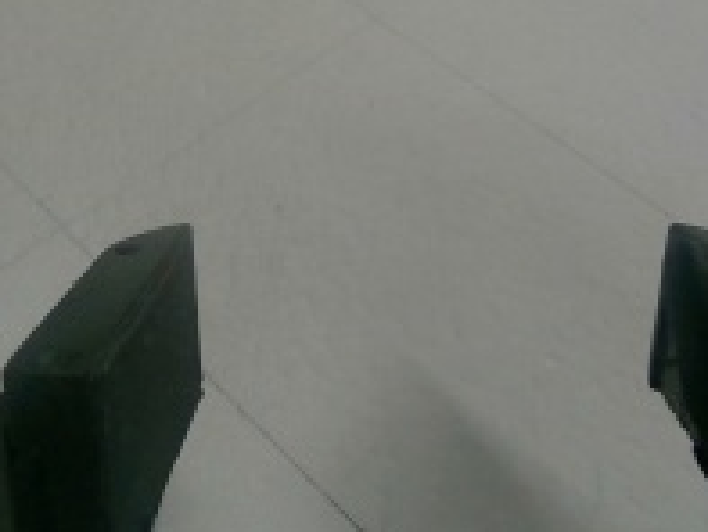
distant one of the spot at (289, 469), the spot at (152, 350): spot at (289, 469)
which farther the spot at (152, 167) vs the spot at (573, 407): spot at (152, 167)
range to the spot at (325, 361) (cm): 14
the spot at (260, 80) distance to camera (cm): 18
